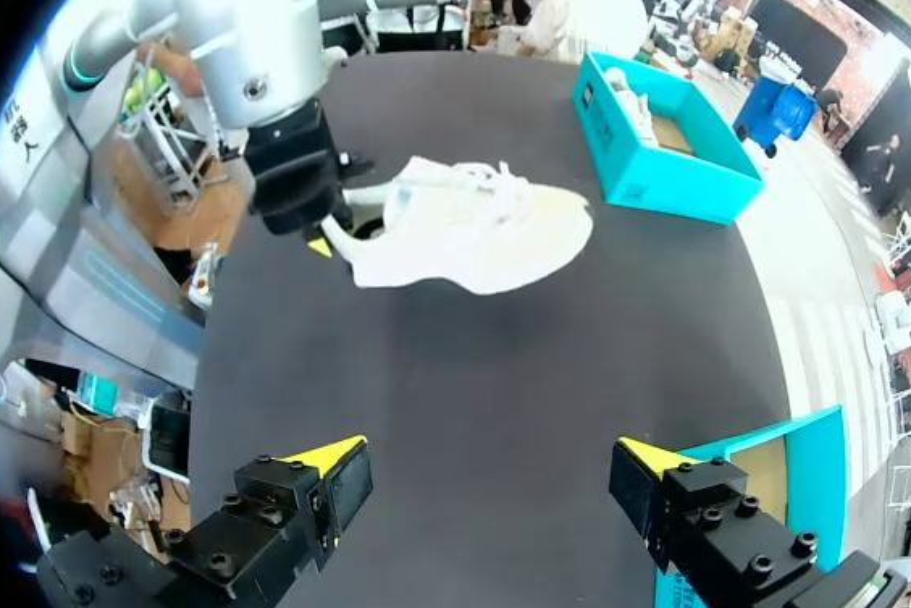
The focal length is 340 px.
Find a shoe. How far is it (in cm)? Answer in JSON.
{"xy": [470, 227], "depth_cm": 31.1}
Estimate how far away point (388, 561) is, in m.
0.309
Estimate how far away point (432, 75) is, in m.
0.664
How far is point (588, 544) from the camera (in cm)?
33.8
